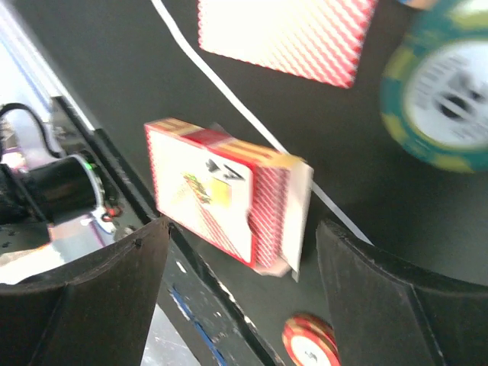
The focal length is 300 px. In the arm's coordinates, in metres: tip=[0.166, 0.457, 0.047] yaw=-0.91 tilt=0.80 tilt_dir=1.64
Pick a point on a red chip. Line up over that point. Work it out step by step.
Red chip: at (309, 347)
Spot straight below the gripper: (249, 220)
Error right in the picture ≈ 0.036 m
Error up in the picture ≈ -0.082 m
Picture right, in the arm's axes = (cos(yaw), sin(yaw)) = (cos(-0.91), sin(-0.91)) = (0.614, -0.790)
Picture up, in the arm's axes = (-sin(yaw), cos(yaw)) = (0.790, 0.614)
Move = error right · picture right + error up · picture up = 0.036 · (0.614, -0.790) + (-0.082) · (0.790, 0.614) = (-0.043, -0.079) m
Target = tip + move = (0.166, 0.457) + (-0.043, -0.079) = (0.123, 0.378) m
Distance to move = √((-0.043)² + (-0.079)²) = 0.090 m
Lined up before the move (within 0.02 m)? 0.090 ≥ 0.02, so no
